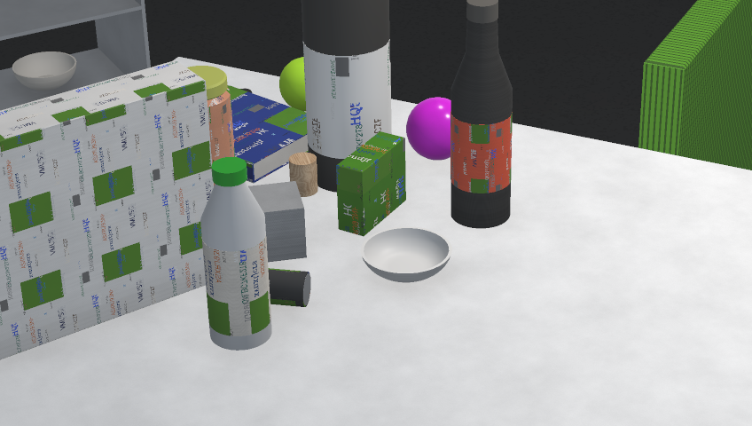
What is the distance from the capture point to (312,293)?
1.60 m

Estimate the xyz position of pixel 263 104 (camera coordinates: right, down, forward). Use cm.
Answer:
(-12.5, -12.1, 190.2)

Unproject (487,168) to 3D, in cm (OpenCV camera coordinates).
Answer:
(10.8, -4.4, 166.5)

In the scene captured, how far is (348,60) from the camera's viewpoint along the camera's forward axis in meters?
1.69

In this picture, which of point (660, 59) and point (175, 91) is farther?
point (660, 59)

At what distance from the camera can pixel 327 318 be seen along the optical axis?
156.3 centimetres

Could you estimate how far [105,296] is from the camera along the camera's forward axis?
155.3 centimetres

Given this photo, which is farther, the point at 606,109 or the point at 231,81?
the point at 606,109

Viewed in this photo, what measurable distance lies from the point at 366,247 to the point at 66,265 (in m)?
0.29

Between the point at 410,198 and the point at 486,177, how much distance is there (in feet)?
0.37

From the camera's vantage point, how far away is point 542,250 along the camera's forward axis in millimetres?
1659

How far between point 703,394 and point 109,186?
0.55 m

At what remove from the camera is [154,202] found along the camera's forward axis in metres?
1.54

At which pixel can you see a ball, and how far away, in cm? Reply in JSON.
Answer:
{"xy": [430, 129], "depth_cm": 178.5}

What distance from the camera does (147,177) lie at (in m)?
1.53

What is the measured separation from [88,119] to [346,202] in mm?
313

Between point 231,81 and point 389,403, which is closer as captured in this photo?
point 389,403

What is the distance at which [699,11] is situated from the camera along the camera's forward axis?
2737 mm

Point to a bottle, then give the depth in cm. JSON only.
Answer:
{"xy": [235, 260], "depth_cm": 147.4}
